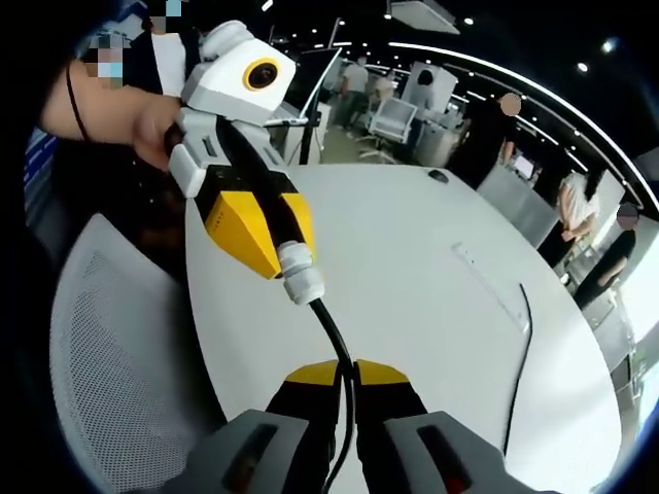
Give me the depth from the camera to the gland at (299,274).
It's roughly 10.2 centimeters from the lens.
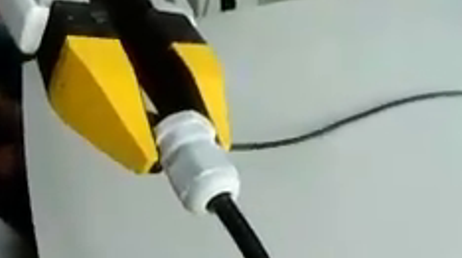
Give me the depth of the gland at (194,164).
It's roughly 11.9 centimeters from the lens.
